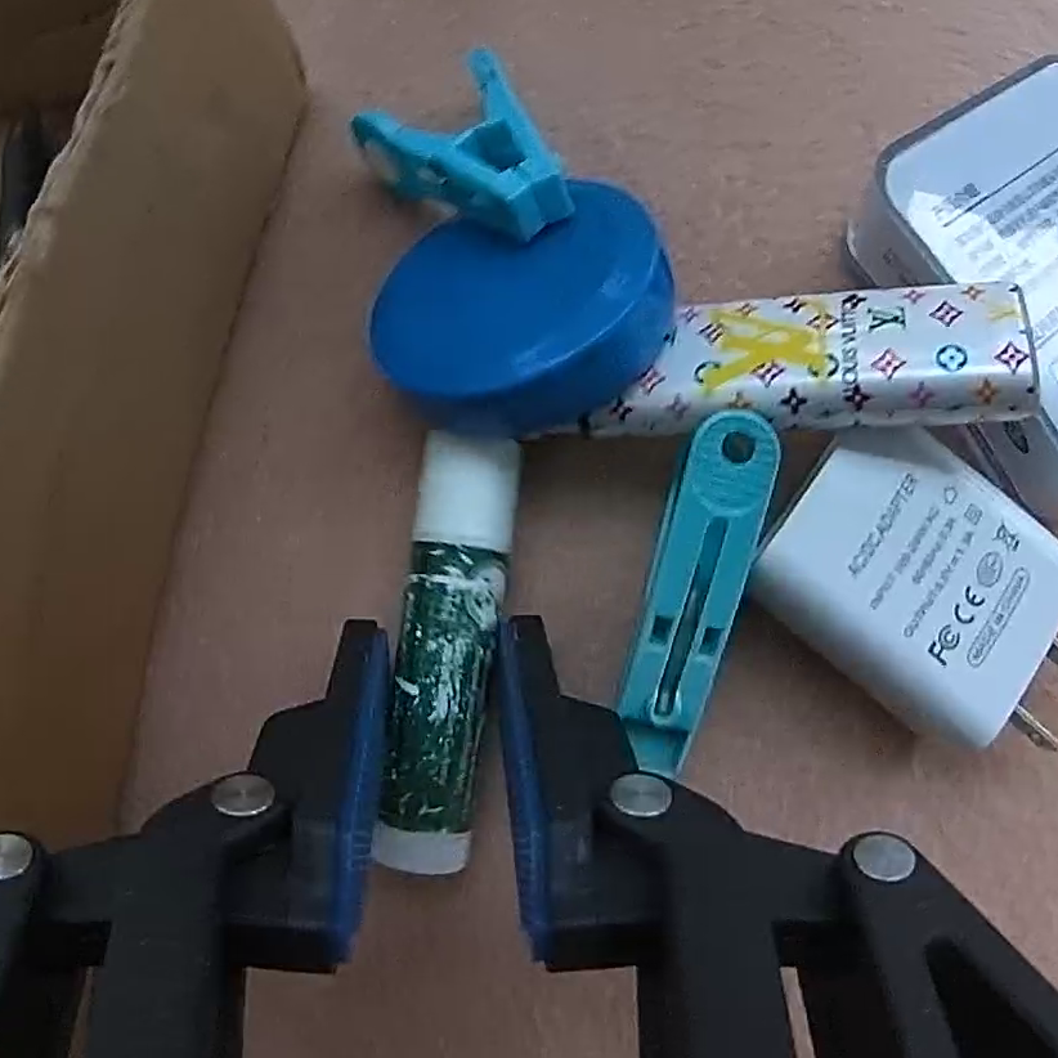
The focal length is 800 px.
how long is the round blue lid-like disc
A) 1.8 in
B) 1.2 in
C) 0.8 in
A
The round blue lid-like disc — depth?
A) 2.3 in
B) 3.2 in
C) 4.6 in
C
